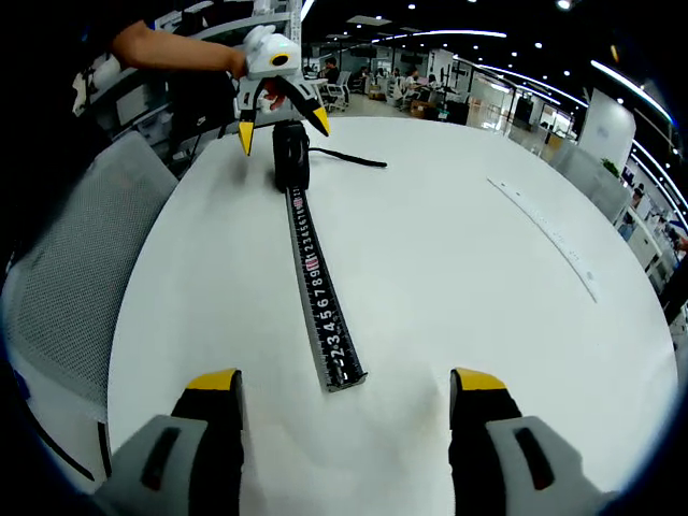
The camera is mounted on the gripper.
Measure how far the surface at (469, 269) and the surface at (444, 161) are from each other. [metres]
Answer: 0.278 metres
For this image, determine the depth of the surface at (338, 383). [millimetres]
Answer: 124 millimetres
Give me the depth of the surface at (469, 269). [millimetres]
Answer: 204 millimetres
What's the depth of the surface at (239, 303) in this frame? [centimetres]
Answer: 17.4 centimetres
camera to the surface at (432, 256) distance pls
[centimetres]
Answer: 21.4 centimetres
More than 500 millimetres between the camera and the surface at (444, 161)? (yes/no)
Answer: no
